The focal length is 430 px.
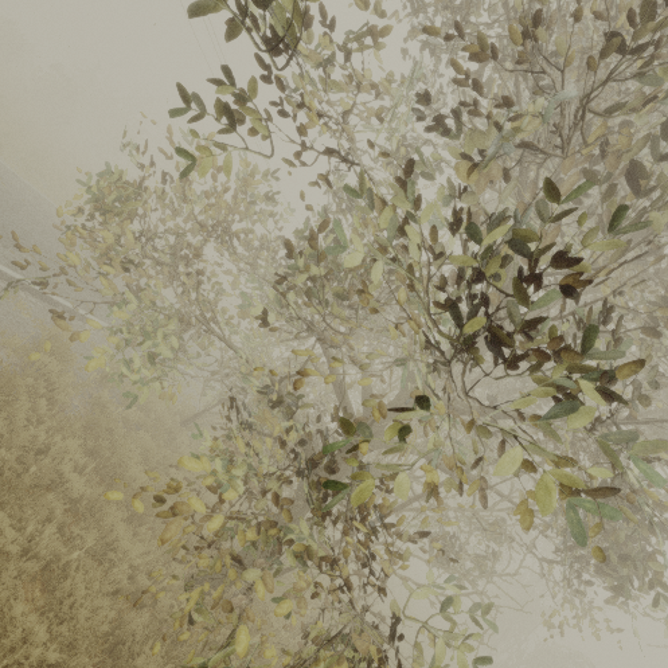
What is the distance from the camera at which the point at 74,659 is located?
461 cm

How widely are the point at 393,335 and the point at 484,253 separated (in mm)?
725

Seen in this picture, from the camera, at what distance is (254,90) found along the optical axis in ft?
9.18

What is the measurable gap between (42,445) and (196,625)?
358cm

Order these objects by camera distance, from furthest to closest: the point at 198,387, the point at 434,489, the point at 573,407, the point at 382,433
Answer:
the point at 198,387
the point at 382,433
the point at 434,489
the point at 573,407

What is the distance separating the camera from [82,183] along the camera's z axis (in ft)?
19.8

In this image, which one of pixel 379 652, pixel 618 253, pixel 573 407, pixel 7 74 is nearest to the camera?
pixel 573 407

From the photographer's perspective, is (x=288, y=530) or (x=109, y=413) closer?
(x=288, y=530)

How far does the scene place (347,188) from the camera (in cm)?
248

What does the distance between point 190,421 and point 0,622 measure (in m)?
7.72

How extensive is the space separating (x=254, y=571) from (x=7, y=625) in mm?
2405

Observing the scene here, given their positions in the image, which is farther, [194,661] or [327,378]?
[194,661]

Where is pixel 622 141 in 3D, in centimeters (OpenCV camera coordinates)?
(217, -145, 309)

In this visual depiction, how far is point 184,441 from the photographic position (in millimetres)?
10868

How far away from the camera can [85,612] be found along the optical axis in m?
4.79

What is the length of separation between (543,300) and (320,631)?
3.24 meters

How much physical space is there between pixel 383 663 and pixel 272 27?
4.39 m

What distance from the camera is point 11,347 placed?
7557mm

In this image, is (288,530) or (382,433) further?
(382,433)

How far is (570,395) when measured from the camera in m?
2.06

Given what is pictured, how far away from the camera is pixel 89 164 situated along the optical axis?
108 feet
